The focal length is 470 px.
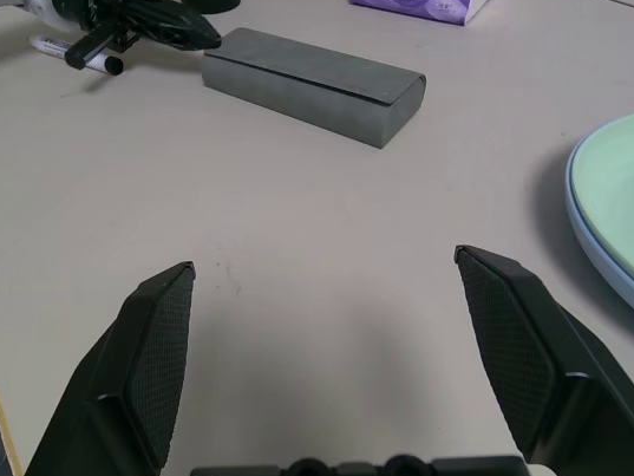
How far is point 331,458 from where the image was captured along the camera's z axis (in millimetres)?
162

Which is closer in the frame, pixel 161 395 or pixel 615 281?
pixel 161 395

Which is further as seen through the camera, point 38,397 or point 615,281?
point 615,281

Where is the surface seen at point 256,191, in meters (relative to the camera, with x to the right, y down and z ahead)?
(-0.034, -0.026, 0.260)

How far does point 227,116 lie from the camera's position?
313mm

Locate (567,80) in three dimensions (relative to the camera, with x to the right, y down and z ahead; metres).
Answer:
(0.188, -0.118, 0.361)

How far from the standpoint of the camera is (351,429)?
0.170 m

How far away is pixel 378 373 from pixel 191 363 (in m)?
0.076

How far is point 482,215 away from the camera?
25.3 cm

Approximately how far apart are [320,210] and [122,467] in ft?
0.595

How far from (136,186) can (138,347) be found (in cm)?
19.4

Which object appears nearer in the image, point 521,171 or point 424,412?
point 424,412

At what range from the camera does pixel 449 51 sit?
389 millimetres

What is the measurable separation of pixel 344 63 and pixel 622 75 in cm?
22.4

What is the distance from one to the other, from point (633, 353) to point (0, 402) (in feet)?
0.843

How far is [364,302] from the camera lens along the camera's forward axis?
0.210 metres

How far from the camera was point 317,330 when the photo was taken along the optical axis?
19.9cm

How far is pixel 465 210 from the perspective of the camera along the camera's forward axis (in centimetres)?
25.5

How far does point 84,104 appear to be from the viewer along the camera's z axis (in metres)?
0.320

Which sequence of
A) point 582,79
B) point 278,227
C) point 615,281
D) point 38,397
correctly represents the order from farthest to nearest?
point 582,79, point 278,227, point 615,281, point 38,397

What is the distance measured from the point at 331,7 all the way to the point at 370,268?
327mm

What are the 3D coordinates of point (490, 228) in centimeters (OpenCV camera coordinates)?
(9.0, -0.5, 24.6)

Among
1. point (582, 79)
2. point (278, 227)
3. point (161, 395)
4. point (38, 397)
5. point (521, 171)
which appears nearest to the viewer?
point (161, 395)
